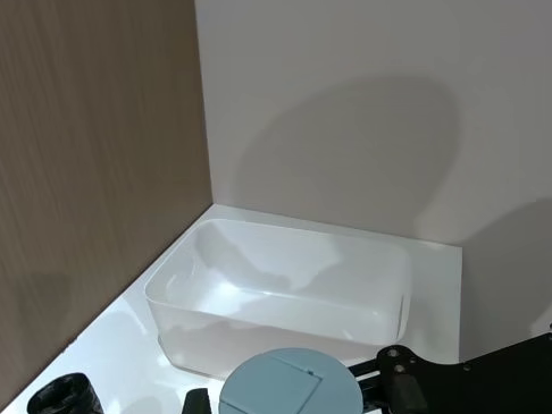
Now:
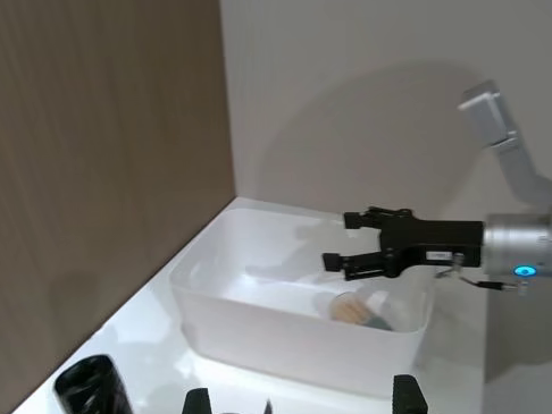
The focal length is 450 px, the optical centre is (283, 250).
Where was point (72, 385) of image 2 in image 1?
[45, 406]
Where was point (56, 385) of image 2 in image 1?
[28, 406]
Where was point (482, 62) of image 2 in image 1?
[456, 76]
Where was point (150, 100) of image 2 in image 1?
[126, 108]
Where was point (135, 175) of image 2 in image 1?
[111, 184]
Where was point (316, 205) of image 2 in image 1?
[294, 214]
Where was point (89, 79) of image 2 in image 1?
[63, 88]
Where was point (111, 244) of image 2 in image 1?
[86, 255]
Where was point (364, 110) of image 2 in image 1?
[341, 120]
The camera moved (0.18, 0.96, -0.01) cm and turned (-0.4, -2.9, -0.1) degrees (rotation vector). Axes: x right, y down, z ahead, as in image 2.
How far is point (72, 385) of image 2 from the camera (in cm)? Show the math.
Match in image 1: (45, 406)
Lens distortion: small
With the camera's turn undone = (45, 406) rotated by (0.4, 2.9, 0.1) degrees = (74, 398)
Disparity in y = 398 - 385 = 13 px
Pixels from centre = 398 - 250 = 148 px
Depth = (focal length * move down - pixels from centre * move ahead) / disparity = (450 * 0.96 - 148 * (-0.01)) / 13 = (432 - (-1.48)) / 13 = 433.48 / 13 = 33.3 cm
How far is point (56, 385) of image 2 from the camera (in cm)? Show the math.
Match in image 1: (28, 406)
Lens distortion: small
With the camera's turn undone = (28, 406) rotated by (0.4, 2.9, 0.1) degrees = (58, 398)
Disparity in y = 398 - 385 = 13 px
Pixels from centre = 398 - 250 = 148 px
Depth = (focal length * move down - pixels from centre * move ahead) / disparity = (450 * 0.96 - 148 * (-0.01)) / 13 = (432 - (-1.48)) / 13 = 433.48 / 13 = 33.3 cm
